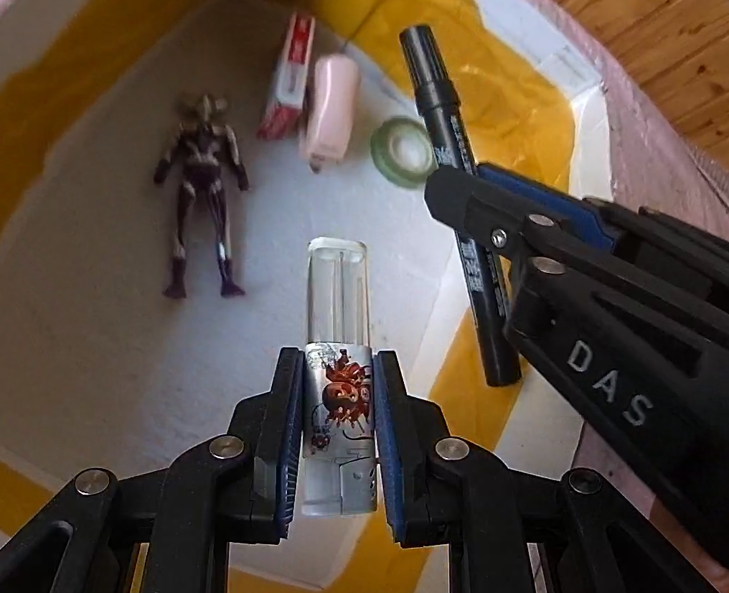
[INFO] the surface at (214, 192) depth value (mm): 201
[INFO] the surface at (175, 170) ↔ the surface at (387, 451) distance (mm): 180
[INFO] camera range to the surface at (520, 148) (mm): 258
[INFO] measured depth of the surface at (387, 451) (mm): 89
